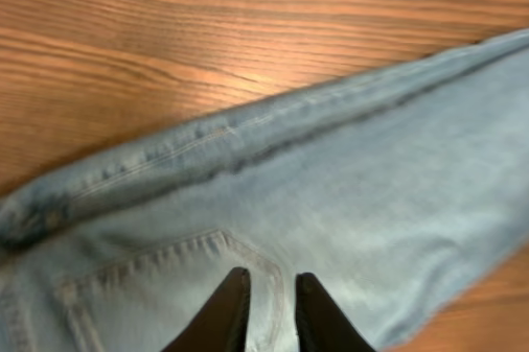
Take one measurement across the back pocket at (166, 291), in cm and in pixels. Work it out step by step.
True size ≈ 17.8 cm
Opposite edges: (56, 292), (282, 290)
Apparent size = √((282 − 56)² + (292 − 290)²) = 226 px
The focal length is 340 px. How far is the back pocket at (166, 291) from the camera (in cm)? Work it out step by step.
Depth = focal length × true size ÷ apparent size = 340 × 17.8 ÷ 226 = 26.8 cm
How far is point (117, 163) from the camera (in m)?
0.26
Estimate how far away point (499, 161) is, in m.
0.34
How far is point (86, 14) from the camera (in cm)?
23.6
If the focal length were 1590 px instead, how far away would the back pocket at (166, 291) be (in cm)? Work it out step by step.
Depth = focal length × true size ÷ apparent size = 1590 × 17.8 ÷ 226 = 125.2 cm
